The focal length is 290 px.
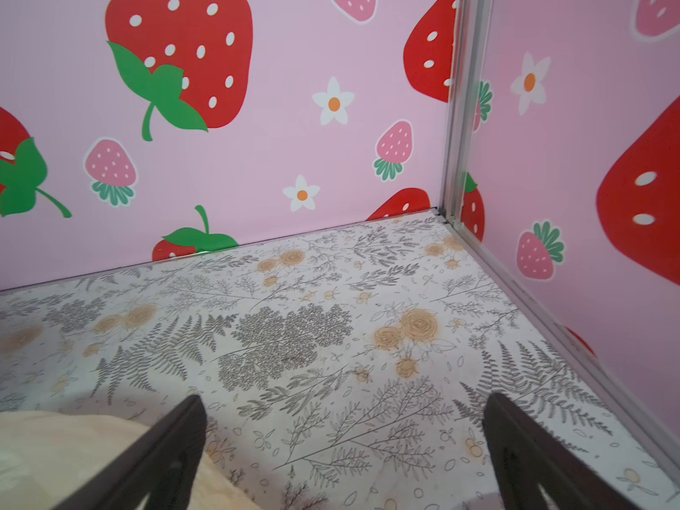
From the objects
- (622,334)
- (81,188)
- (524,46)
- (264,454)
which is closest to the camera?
(264,454)

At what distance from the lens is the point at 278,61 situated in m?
0.397

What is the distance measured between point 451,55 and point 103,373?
606 mm

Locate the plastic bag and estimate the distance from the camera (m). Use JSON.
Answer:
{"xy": [31, 459], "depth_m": 0.205}

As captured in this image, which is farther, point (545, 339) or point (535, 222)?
point (535, 222)

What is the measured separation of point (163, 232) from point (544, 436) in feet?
1.831

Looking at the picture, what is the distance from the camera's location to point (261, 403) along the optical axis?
28.0 centimetres

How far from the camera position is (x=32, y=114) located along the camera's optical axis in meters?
0.384

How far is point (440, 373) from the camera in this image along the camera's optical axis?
0.282 metres

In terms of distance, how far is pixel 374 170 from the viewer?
1.653 feet

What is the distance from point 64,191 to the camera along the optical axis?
438mm

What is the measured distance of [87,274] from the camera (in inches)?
20.04

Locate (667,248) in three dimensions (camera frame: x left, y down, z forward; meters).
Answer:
(-0.269, -0.005, 0.228)

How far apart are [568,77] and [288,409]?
41.6 centimetres

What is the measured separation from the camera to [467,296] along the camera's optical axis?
355 mm

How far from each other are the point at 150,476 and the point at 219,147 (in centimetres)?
44.7

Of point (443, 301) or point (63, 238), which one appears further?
point (63, 238)

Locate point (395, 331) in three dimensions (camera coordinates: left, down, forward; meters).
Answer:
(-0.063, 0.081, 0.325)
